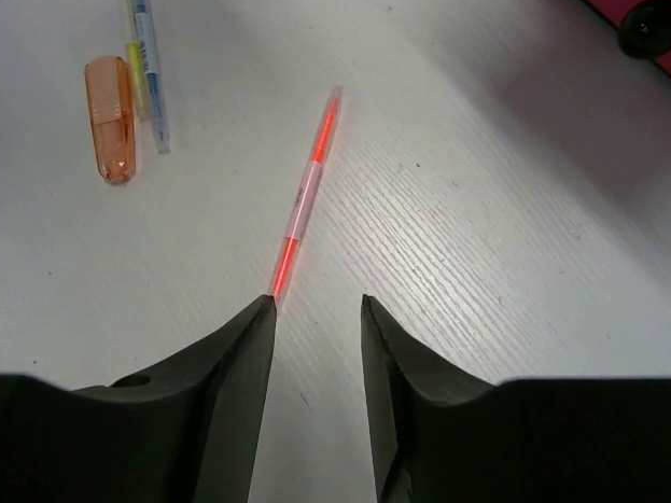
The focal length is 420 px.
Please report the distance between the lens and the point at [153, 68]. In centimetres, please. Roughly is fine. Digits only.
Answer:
28
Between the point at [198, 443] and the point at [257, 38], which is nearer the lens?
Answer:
point at [198, 443]
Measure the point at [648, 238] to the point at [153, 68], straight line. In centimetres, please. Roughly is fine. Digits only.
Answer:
32
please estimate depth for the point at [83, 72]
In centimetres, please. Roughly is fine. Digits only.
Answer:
29
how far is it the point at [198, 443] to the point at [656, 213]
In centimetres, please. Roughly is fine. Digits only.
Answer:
27
